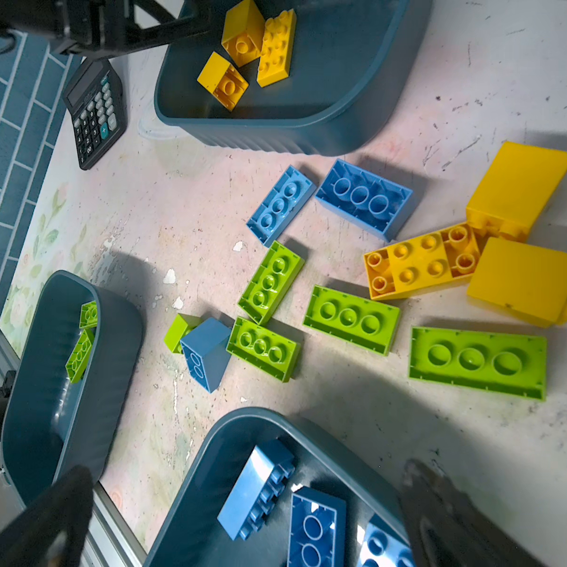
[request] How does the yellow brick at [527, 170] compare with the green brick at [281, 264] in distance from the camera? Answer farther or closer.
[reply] closer
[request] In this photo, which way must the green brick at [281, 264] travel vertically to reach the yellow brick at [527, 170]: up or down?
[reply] up
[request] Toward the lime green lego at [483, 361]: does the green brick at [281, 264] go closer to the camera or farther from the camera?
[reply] closer
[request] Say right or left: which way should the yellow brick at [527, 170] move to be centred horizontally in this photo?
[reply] left
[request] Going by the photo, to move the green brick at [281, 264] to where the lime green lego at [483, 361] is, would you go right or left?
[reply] right
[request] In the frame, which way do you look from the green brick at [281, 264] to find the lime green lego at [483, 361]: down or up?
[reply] down
